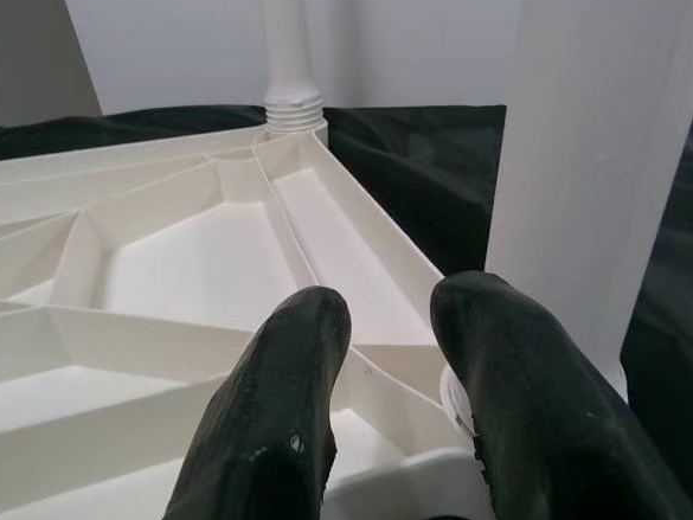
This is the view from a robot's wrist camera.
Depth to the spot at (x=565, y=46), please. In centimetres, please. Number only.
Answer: 8.8
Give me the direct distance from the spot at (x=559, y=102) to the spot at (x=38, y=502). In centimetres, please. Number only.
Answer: 18.1
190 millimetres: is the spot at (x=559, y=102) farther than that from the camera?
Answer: No.
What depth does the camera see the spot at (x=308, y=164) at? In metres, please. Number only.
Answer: 0.406
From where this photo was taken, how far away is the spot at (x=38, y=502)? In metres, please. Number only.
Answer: 0.149
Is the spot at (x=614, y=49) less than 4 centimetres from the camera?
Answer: No.
